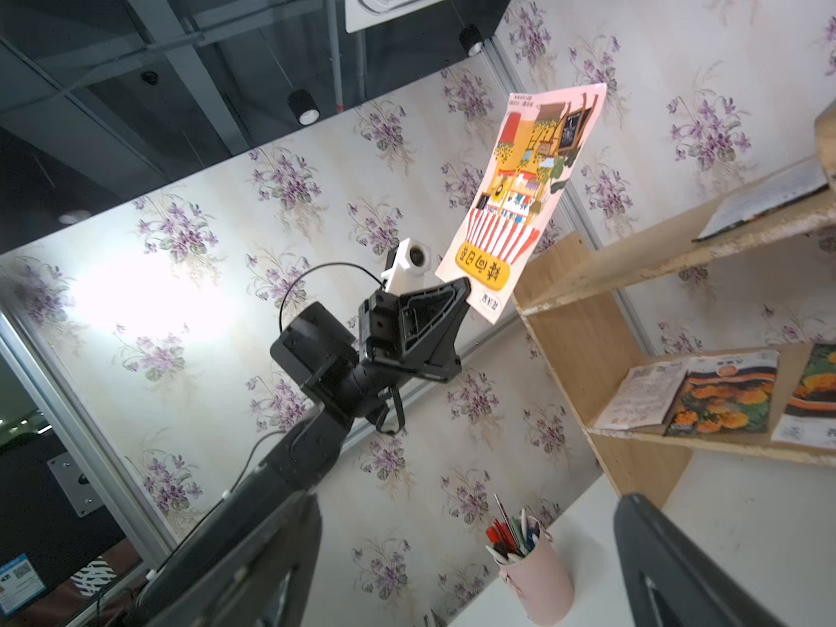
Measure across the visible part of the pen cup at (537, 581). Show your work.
Actual size: about 8.5 cm
Edge pixels: (517, 596), (562, 565)
Size in the image = sqrt((562 - 517)^2 + (596 - 565)^2) = 55 px
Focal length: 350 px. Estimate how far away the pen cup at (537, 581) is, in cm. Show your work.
Depth = focal length * actual size / size in the image = 350 * 8.5 / 55 = 54.1 cm
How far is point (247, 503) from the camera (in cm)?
34.7
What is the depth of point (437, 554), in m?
0.74
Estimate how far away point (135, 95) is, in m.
2.33
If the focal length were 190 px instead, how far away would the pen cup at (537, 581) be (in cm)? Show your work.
Depth = focal length * actual size / size in the image = 190 * 8.5 / 55 = 29.4 cm
